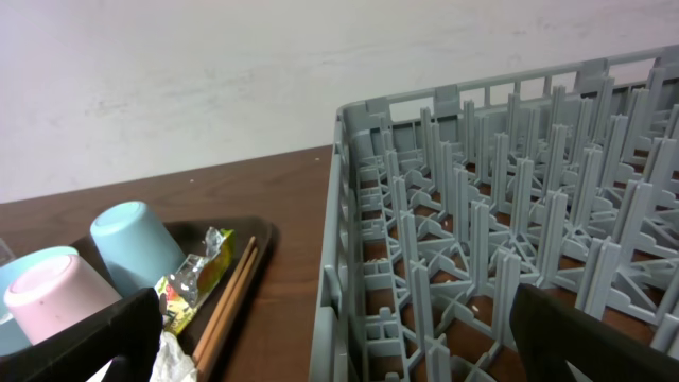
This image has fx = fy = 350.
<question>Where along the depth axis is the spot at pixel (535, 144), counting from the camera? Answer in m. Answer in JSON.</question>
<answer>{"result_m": 0.399}</answer>
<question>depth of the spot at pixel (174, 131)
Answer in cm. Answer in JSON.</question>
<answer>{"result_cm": 60.9}</answer>
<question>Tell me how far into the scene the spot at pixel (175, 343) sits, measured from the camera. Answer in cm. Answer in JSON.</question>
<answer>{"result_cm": 27.4}</answer>
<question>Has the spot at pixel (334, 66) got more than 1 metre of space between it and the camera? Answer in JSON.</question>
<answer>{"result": false}</answer>
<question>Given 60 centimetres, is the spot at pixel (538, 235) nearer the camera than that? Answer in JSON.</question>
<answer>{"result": true}</answer>
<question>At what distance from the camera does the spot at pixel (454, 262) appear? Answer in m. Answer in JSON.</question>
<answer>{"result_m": 0.310}</answer>
